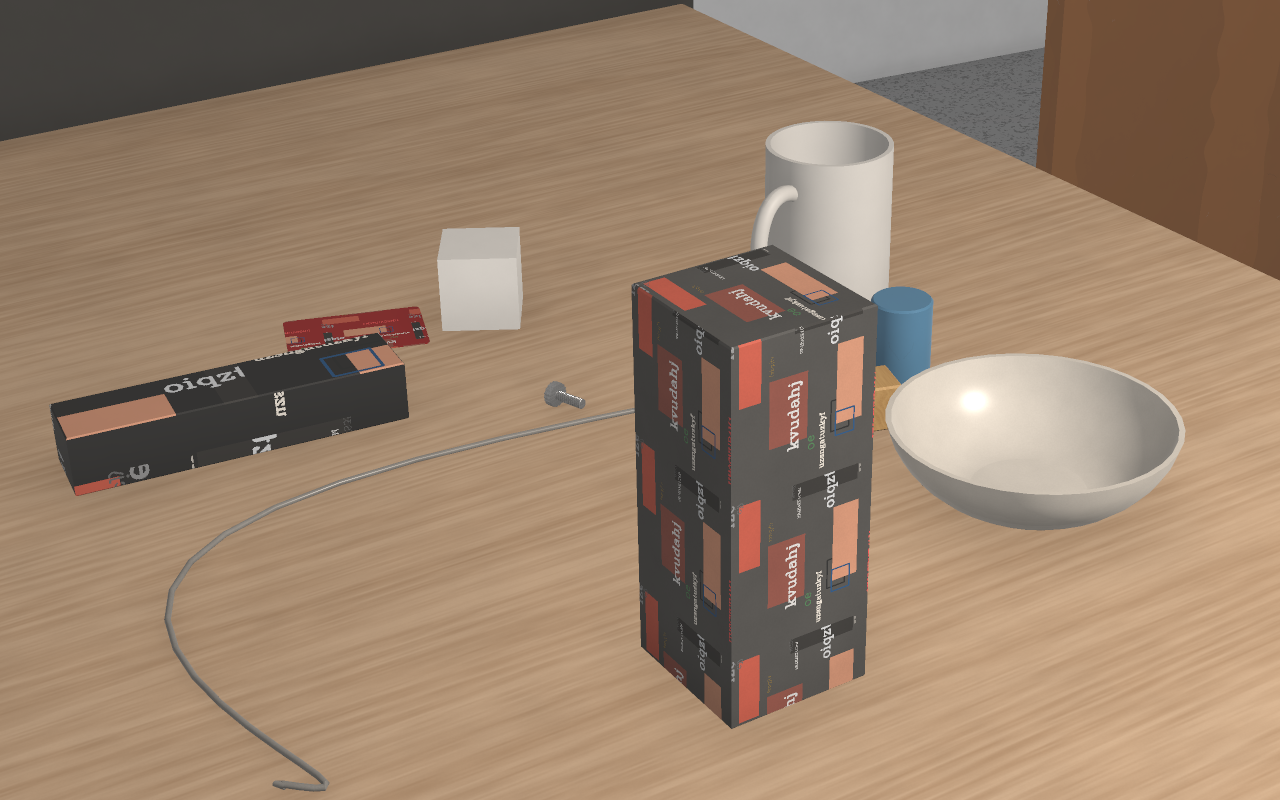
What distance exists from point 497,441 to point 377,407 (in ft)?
0.24

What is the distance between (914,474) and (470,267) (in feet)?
1.12

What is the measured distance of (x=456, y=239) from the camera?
1273mm

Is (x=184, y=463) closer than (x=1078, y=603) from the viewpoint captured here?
No

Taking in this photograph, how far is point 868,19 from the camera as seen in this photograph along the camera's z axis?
4.17m

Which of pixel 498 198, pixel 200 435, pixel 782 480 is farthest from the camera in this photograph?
pixel 498 198

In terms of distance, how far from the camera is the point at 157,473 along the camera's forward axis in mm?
1113

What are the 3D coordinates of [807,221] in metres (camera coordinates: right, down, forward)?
(0.101, -0.108, 1.233)

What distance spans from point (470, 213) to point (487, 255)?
7.50 inches

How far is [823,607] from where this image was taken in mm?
905

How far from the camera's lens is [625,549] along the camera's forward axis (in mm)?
1039

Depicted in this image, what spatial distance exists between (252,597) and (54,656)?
98mm

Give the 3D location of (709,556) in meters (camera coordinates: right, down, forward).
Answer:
(0.030, 0.067, 0.879)

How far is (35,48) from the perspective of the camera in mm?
1567

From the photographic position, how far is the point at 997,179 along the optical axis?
1468mm

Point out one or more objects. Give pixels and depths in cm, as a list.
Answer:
- cylinder (904,330): 116.4 cm
- box (753,478): 85.1 cm

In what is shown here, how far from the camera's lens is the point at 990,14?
4.29 m

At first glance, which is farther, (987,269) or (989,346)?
(987,269)
